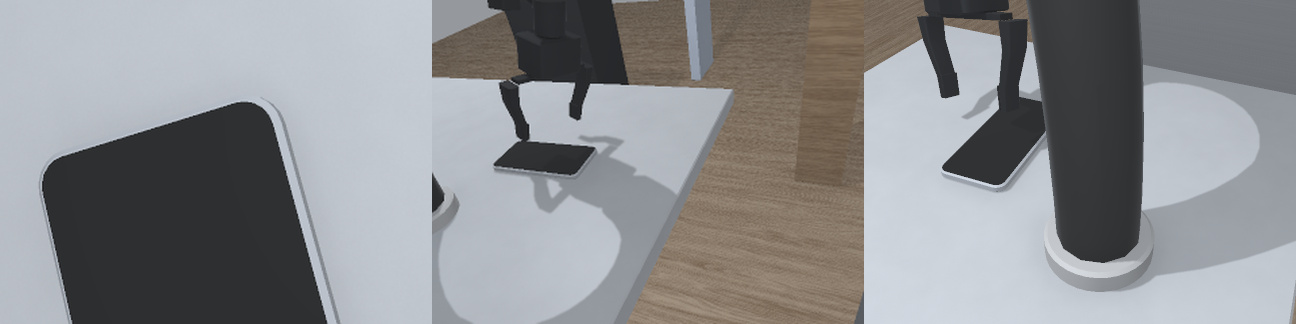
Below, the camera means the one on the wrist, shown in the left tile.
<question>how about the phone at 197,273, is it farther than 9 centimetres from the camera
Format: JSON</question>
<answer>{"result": true}</answer>
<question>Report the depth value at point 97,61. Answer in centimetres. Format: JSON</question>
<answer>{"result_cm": 22.4}</answer>
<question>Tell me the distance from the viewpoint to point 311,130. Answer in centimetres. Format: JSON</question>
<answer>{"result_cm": 20.4}</answer>
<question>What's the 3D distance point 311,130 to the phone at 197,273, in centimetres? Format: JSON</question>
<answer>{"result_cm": 4.9}</answer>
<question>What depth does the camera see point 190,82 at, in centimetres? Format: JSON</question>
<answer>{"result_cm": 21.5}</answer>
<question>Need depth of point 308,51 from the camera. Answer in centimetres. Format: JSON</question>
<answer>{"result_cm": 20.5}</answer>
